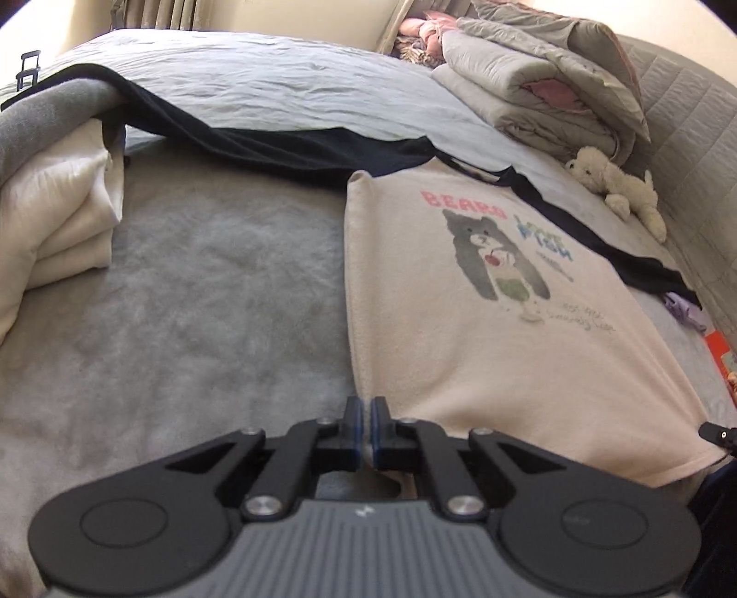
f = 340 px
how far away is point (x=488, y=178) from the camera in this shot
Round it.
43 centimetres.
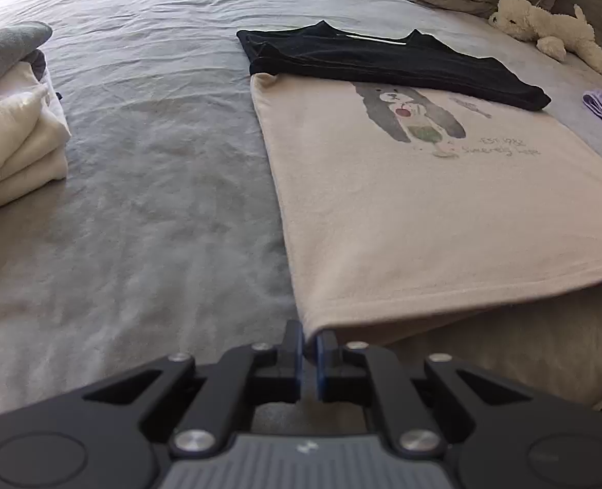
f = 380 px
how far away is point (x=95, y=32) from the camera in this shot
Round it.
47 centimetres.
